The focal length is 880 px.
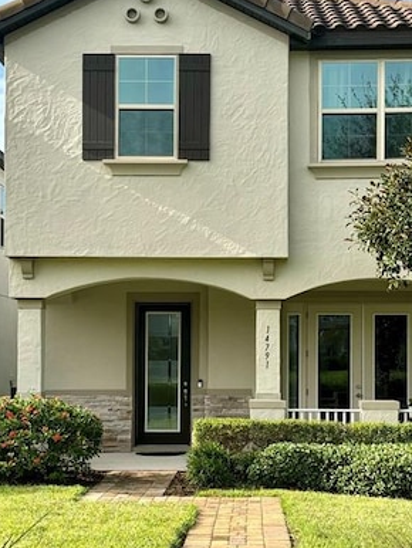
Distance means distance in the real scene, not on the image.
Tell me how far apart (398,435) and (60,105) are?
7.39m

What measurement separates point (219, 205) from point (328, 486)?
4824mm

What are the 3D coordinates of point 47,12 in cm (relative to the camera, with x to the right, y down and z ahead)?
(-252, -416, 1427)

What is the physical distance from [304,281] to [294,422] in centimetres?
252

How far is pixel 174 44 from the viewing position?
47.0ft

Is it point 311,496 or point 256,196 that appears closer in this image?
point 311,496

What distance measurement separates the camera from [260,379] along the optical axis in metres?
14.0

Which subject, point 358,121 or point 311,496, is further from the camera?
point 358,121

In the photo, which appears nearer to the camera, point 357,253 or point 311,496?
point 311,496

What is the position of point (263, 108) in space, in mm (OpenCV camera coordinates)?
(920, -2624, 14120)

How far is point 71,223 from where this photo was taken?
14.1 meters

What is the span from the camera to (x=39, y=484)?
11.8m

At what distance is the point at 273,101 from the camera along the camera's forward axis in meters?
14.1

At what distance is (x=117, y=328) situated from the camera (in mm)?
16141

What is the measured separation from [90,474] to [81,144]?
17.1 feet

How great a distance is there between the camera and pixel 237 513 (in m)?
10.1

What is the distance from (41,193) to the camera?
556 inches

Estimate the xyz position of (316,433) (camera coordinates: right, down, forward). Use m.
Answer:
(1.60, 2.33, 12.62)

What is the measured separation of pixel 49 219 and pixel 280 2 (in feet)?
16.5

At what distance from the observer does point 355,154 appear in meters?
14.3

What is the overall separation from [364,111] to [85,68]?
14.8 ft
